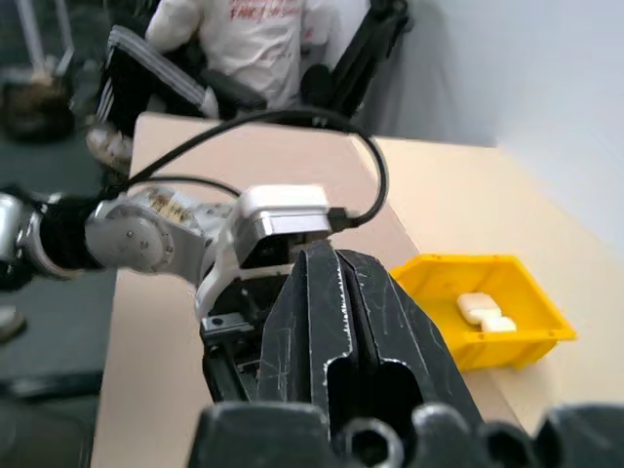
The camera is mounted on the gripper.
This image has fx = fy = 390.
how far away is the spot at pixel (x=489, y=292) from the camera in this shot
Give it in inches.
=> 18.6 inches
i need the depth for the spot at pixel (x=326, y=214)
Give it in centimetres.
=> 20.0 centimetres
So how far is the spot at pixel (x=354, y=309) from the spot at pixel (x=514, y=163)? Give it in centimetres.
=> 91.1 centimetres
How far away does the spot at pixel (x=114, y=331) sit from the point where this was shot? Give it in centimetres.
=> 35.9 centimetres
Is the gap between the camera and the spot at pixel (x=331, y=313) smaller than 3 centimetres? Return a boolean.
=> False
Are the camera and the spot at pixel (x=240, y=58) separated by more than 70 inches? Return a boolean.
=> False
